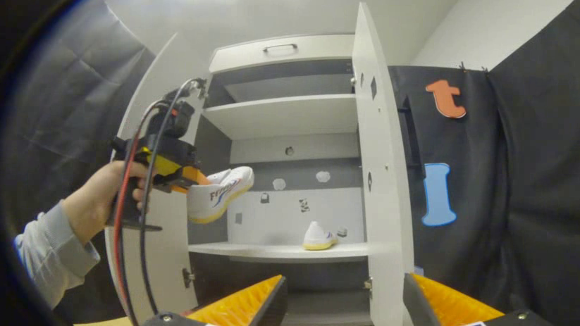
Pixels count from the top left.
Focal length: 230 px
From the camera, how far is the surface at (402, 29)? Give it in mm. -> 1580 mm or so.
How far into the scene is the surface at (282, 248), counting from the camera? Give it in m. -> 0.579 m from the camera.
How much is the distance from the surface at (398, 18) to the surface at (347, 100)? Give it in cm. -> 169.5 cm or so.
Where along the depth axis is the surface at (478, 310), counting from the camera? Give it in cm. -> Maybe 5.6 cm.
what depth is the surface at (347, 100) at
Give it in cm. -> The camera is 61.9 cm from the surface at (347, 100).
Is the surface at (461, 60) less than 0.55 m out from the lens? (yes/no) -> No.
